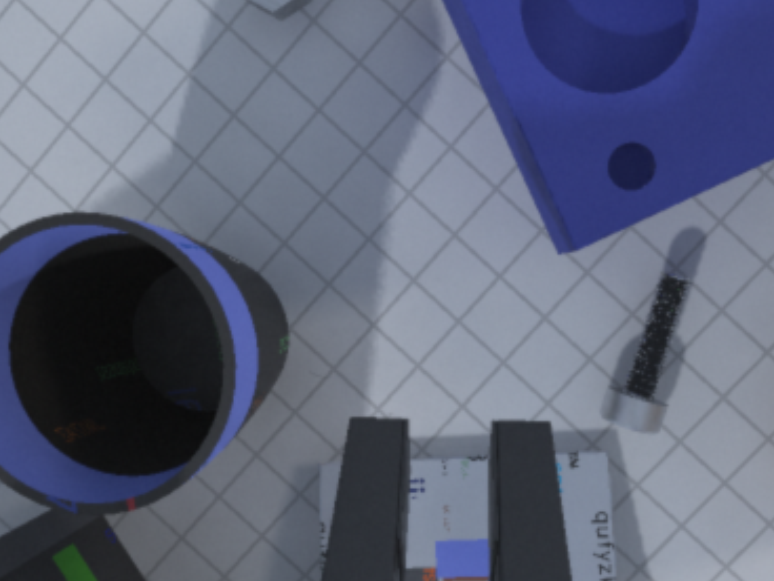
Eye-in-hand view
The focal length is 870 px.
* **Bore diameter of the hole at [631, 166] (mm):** 9
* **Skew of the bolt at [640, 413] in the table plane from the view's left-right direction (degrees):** 74
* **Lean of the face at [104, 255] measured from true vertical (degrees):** 6
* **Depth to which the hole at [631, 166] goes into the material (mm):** 6
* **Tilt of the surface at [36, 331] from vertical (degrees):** 6
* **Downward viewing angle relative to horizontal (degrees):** 82
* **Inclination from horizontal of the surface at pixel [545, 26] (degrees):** 0
